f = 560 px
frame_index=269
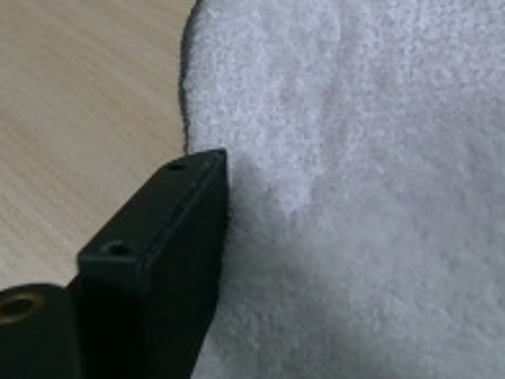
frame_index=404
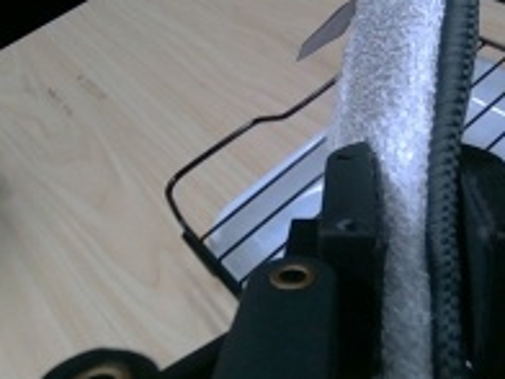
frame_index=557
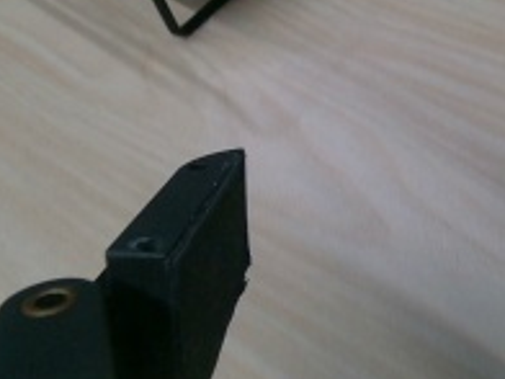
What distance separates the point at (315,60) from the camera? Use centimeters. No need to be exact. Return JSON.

{"value_cm": 20}

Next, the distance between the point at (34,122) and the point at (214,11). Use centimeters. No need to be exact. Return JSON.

{"value_cm": 8}

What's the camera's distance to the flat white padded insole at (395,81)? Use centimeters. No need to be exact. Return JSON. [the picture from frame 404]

{"value_cm": 10}

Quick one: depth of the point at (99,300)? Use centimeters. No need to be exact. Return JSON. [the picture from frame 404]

{"value_cm": 32}

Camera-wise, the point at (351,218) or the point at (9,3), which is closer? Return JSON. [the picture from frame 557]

{"value": "point at (351,218)"}

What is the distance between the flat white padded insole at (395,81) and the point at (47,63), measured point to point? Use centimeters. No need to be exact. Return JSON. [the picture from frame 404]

{"value_cm": 45}

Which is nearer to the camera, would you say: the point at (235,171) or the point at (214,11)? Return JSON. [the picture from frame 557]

{"value": "point at (235,171)"}

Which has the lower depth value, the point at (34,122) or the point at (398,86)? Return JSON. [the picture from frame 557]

{"value": "point at (398,86)"}

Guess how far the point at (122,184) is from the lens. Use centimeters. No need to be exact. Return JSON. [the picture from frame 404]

{"value_cm": 37}

